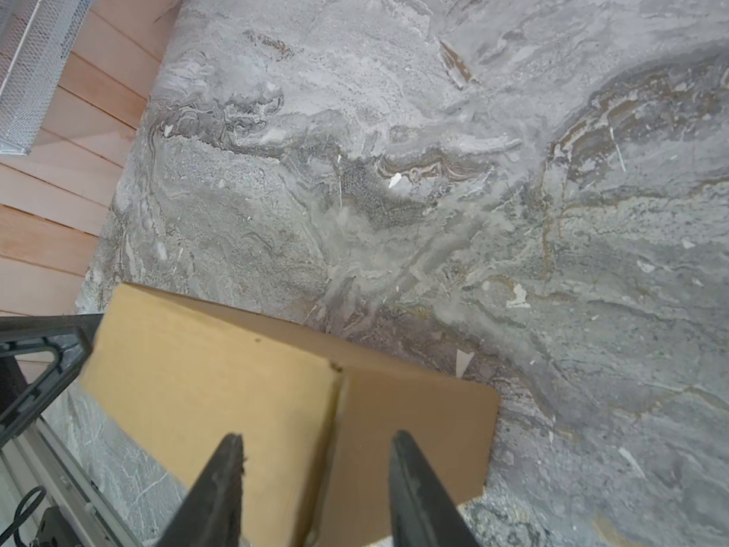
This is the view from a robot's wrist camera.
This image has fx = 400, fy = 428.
the box at [265, 402] forward distance from tips along the tool axis (centimeters): 2.6
the box at [265, 402] offset from gripper (L/R) (centimeters): 1.4 to the left
